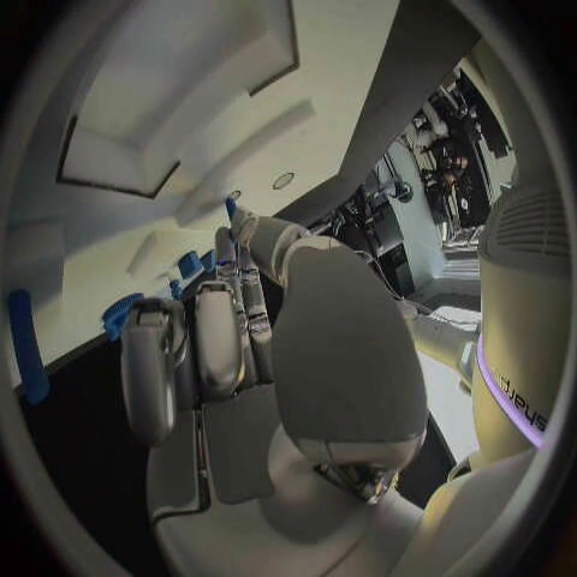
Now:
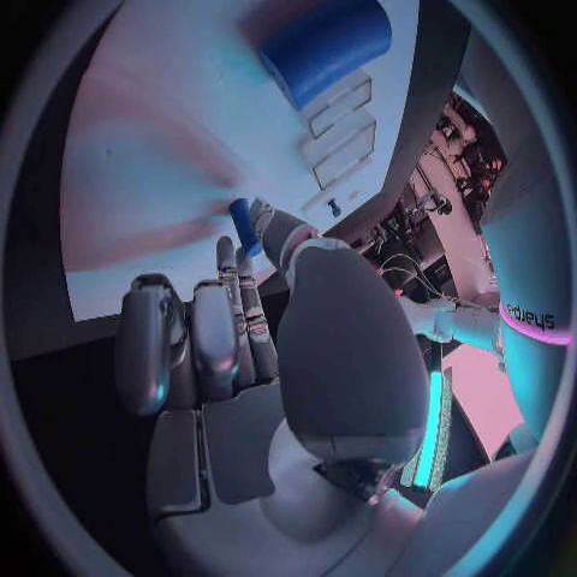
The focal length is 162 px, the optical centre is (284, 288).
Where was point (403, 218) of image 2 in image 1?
[363, 202]
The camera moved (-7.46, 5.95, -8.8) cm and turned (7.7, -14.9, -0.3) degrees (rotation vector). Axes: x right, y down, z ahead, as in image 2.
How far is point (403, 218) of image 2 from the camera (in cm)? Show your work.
In image 1: (363, 202)
Lens distortion: too large to triangulate
Estimated depth ≈ 57.0 cm
